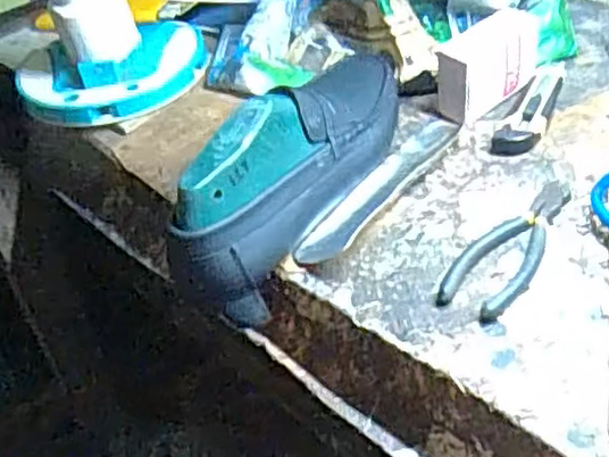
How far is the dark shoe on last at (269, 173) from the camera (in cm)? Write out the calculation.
Edges: (370, 53), (194, 299)
Physical size across the line of sight ≈ 23.1 cm
Size in pixels = √((370 − 194)² + (299 − 53)²) = 302 px
Focal length ≈ 760 px
Distance from the camera = focal length × physical size ÷ size in pixels = 760 × 23.1 ÷ 302 = 58.1 cm
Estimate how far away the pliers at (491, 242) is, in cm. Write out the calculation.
Edges: (563, 181), (441, 307)
Physical size across the line of sight ≈ 12.3 cm
Size in pixels = √((563 − 441)² + (307 − 181)²) = 175 px
Distance from the camera = focal length × physical size ÷ size in pixels = 760 × 12.3 ÷ 175 = 53.4 cm
